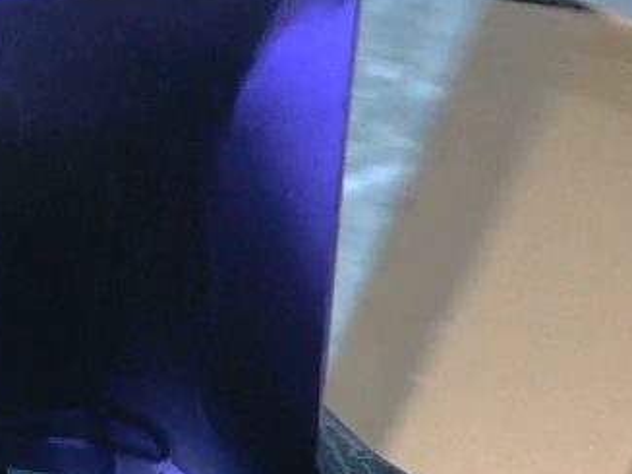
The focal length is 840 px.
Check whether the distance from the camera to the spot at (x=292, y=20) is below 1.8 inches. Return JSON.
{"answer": false}

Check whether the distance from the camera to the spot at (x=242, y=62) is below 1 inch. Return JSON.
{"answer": false}

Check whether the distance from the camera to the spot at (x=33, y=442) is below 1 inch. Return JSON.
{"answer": false}

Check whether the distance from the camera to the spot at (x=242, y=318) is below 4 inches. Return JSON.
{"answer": true}

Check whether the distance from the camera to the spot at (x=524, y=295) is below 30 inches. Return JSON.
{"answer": true}

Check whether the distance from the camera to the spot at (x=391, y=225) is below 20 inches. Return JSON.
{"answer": true}

